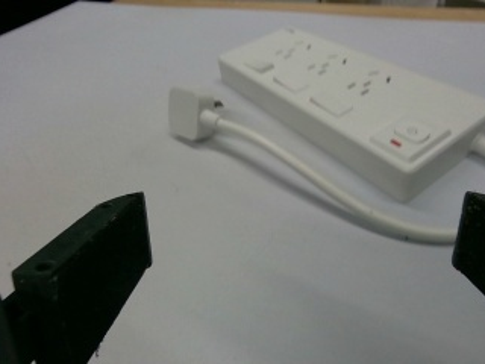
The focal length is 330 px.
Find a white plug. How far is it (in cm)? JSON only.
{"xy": [194, 117], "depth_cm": 23.6}
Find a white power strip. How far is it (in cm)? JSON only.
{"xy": [397, 123], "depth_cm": 19.9}
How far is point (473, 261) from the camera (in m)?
0.087
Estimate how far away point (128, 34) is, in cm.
45.8
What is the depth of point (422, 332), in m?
0.138
